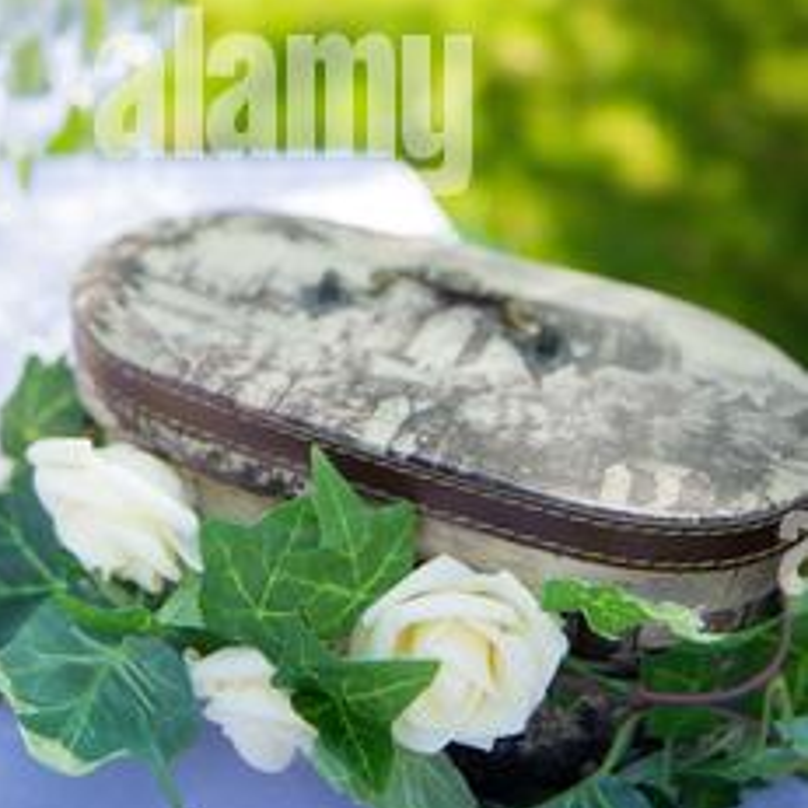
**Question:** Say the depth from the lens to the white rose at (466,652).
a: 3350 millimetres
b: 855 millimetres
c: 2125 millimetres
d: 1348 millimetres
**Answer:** b

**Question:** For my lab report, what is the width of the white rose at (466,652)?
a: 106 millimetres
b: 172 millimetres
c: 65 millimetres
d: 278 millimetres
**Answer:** c

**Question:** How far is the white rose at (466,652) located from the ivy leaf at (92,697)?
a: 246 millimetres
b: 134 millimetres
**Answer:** b

